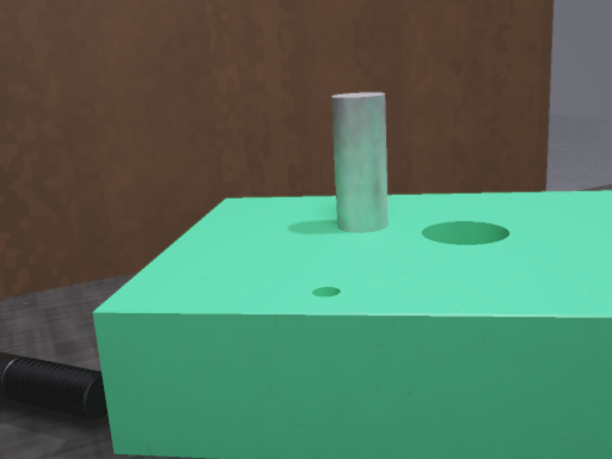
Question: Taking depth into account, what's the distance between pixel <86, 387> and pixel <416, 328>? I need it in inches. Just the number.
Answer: 4.3

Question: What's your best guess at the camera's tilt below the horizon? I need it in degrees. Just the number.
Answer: 16

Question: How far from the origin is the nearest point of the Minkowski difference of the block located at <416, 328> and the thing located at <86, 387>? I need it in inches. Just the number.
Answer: 0.3

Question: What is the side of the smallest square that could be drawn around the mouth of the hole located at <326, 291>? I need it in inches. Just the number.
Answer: 0.3

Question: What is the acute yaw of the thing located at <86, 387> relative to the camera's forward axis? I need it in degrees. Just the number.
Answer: 64

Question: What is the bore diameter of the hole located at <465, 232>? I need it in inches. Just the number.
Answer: 1.3

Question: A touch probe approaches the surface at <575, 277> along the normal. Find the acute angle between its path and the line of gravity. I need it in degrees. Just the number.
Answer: 0

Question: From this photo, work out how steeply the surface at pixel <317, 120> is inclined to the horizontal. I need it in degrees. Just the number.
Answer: 90

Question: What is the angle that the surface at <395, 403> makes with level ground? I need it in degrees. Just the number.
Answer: 90

